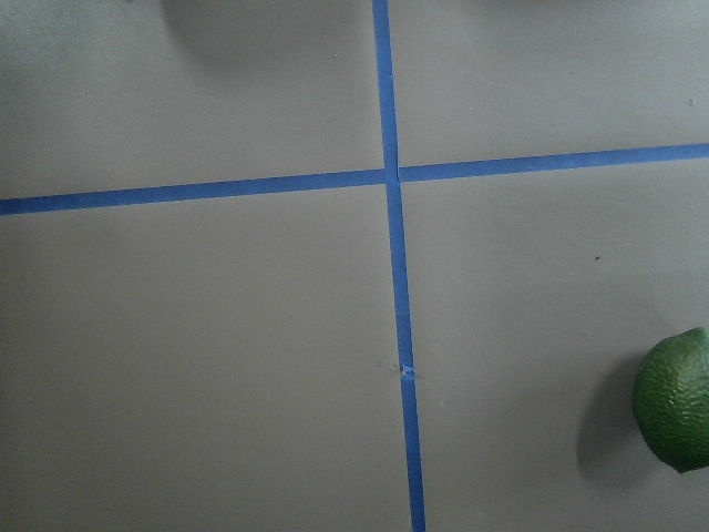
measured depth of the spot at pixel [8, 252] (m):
0.335
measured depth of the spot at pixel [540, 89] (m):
0.337
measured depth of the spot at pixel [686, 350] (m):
0.316
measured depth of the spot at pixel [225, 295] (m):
0.343
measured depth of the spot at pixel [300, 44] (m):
0.328
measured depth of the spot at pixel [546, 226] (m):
0.347
